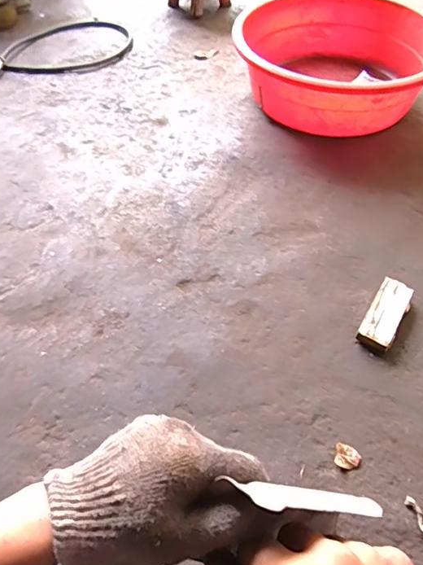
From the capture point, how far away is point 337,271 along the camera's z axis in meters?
0.948

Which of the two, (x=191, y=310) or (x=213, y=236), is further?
(x=213, y=236)

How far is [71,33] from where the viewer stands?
1.696 meters

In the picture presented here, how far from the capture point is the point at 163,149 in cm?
123.5

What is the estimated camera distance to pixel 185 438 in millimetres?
258

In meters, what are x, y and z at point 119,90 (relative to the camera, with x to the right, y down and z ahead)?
(-0.288, -0.599, 1.426)

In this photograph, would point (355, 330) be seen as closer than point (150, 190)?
Yes

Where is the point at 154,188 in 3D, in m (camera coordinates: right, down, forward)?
(-0.142, -0.233, 1.128)

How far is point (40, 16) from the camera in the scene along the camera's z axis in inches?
69.29

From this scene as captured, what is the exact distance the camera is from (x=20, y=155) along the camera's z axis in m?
1.224

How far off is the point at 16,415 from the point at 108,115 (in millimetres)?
909

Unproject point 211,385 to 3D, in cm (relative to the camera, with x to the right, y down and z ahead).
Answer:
(0.1, 18.5, 81.3)

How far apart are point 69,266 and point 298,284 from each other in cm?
48.9

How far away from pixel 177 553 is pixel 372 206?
0.973 m

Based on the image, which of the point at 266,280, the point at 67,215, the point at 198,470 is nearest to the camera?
the point at 198,470

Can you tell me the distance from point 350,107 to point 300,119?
12.7 cm

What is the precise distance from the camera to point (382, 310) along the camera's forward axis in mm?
856

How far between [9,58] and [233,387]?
4.601ft

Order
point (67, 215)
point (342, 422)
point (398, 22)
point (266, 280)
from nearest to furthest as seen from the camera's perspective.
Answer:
point (342, 422) < point (266, 280) < point (67, 215) < point (398, 22)

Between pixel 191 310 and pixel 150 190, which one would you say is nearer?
pixel 191 310

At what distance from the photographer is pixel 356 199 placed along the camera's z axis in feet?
3.566

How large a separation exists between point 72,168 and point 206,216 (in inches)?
15.55

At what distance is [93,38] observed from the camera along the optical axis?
164.8cm
